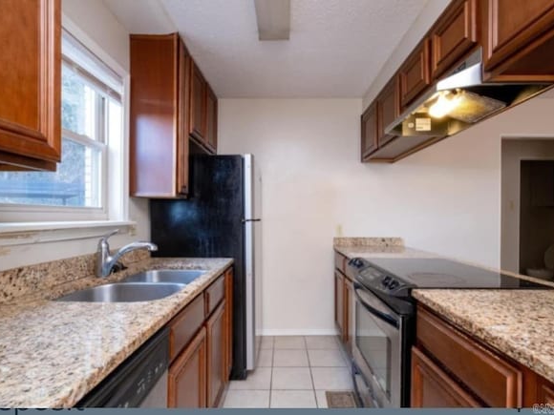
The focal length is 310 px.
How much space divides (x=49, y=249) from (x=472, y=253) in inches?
132

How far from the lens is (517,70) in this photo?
1051 mm

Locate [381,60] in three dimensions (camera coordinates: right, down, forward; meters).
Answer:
(0.78, -1.10, 2.27)

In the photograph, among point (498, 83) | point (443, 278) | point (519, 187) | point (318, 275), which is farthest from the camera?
point (519, 187)

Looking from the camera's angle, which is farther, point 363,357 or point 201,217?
point 201,217

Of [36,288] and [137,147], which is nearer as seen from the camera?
[36,288]

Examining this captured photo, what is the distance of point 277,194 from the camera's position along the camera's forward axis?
120 inches

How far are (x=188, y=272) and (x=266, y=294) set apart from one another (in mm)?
1367

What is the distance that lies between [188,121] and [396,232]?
2.18m

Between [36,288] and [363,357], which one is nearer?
[36,288]

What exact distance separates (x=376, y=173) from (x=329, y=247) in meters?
0.88

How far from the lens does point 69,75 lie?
1573 mm

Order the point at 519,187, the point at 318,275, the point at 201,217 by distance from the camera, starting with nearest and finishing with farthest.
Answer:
the point at 201,217
the point at 318,275
the point at 519,187

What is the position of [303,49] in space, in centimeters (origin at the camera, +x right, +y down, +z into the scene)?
(18, -110, 212)

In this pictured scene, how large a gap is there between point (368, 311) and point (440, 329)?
0.64 meters

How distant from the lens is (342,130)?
10.0ft

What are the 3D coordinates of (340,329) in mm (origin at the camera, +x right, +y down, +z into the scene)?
(565, 1083, 2704)

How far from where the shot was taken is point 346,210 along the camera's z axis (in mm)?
3038

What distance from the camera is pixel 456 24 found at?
1.28 meters

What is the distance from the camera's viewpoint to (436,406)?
102 cm

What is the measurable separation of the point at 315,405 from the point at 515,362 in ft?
4.83

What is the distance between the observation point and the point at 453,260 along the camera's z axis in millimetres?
1964

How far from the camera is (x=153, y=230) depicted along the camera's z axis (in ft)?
7.65
